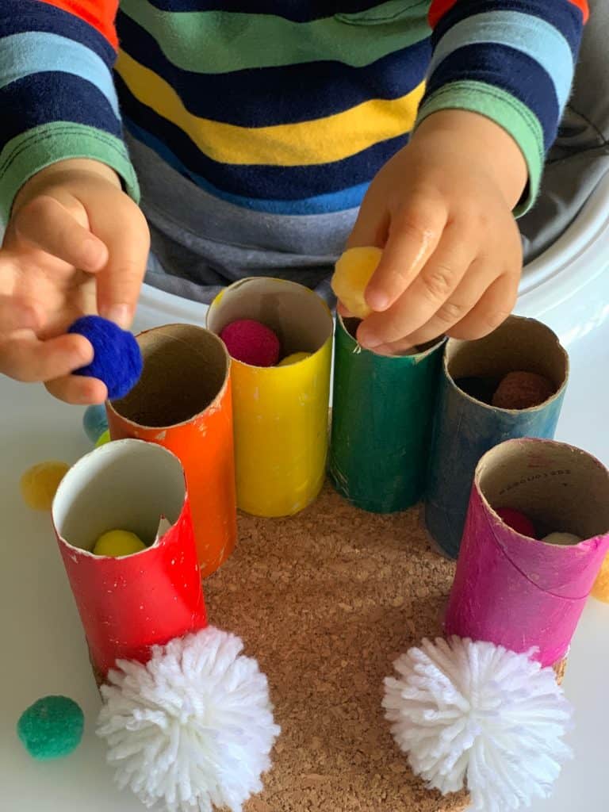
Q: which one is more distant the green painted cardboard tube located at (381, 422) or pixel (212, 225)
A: Pixel (212, 225).
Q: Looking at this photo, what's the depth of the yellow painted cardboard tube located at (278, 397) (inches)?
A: 17.7 in.
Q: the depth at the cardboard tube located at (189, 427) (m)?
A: 0.421 m.
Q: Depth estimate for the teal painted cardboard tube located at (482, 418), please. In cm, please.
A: 43.2 cm.
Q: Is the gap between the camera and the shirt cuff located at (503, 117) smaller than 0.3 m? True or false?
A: False.
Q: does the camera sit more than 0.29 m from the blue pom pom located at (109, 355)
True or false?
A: True.
